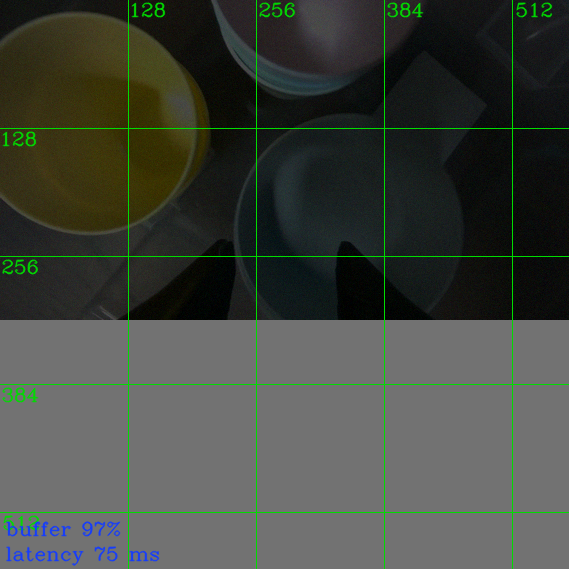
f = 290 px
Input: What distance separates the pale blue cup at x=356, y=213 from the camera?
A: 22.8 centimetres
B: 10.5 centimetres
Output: A
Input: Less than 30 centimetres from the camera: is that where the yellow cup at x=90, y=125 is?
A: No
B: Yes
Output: B
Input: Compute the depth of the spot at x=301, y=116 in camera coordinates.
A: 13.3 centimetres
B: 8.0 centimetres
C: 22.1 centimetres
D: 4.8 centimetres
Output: C
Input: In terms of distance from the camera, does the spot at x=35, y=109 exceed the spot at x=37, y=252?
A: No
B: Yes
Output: A
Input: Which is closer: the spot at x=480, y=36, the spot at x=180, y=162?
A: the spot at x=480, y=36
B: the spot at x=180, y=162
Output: B
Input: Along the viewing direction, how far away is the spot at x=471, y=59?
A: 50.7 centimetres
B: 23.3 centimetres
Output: B
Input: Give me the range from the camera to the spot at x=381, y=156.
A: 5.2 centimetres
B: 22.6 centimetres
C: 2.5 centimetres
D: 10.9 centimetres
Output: B
